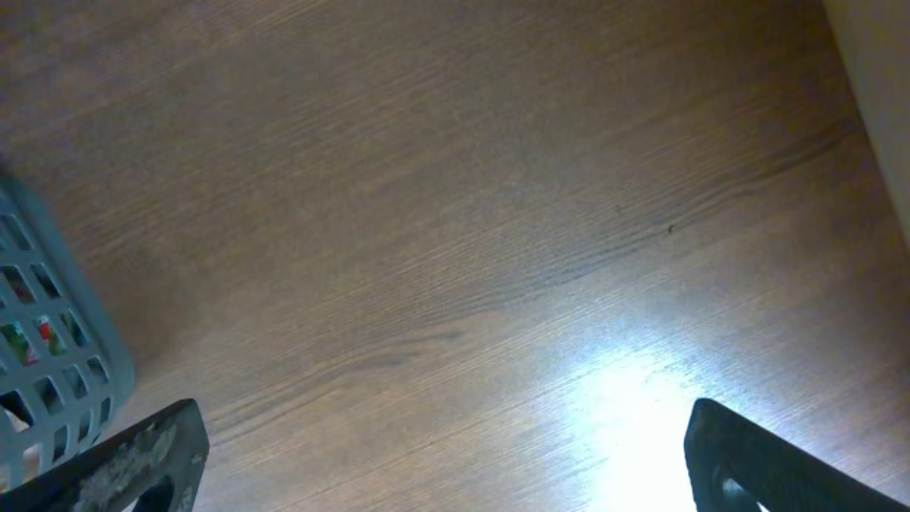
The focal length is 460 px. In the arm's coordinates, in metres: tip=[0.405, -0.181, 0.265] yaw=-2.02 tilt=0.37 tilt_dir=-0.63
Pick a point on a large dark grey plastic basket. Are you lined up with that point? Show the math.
Large dark grey plastic basket: pixel (64, 390)
Where the gripper would land: (428, 276)
Gap right in the picture ≈ -0.220 m
Gap up in the picture ≈ -0.060 m
Picture right, in the arm's axes = (cos(yaw), sin(yaw)) = (cos(-2.02), sin(-2.02)) = (-0.434, -0.901)
Picture up, in the arm's axes = (-sin(yaw), cos(yaw)) = (0.901, -0.434)
Move = gap right · picture right + gap up · picture up = -0.220 · (-0.434, -0.901) + (-0.060) · (0.901, -0.434) = (0.041, 0.224) m
Target = tip + move = (0.405, -0.181) + (0.041, 0.224) = (0.446, 0.043) m
Length of the move = √(0.041² + 0.224²) = 0.228 m
Lined up (within 0.02 m)? 0.228 ≥ 0.02, so no
